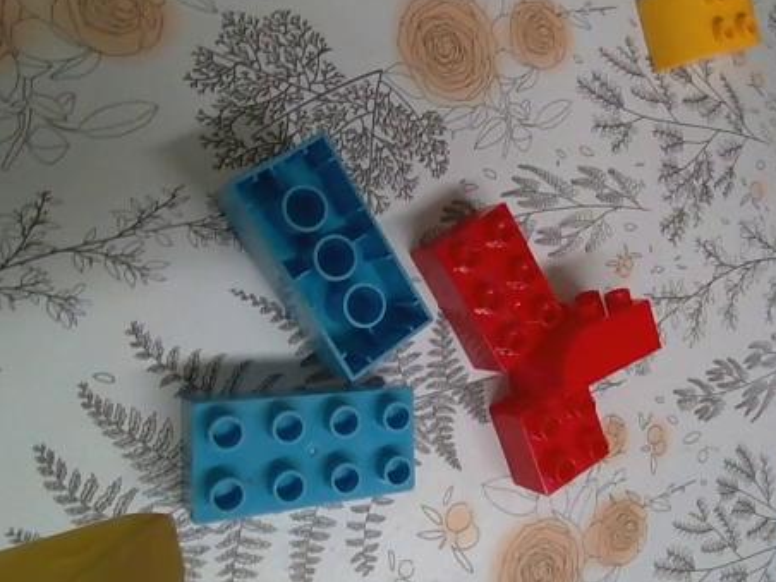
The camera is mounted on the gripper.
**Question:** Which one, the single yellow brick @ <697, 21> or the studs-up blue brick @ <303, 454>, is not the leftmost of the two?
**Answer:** the single yellow brick

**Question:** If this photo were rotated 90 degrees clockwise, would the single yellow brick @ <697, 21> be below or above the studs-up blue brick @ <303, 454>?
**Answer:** below

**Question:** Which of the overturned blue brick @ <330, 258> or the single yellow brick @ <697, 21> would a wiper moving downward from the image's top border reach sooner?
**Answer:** the single yellow brick

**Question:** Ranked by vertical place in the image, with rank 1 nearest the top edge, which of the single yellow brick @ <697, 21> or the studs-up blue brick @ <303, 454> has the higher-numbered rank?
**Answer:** the studs-up blue brick

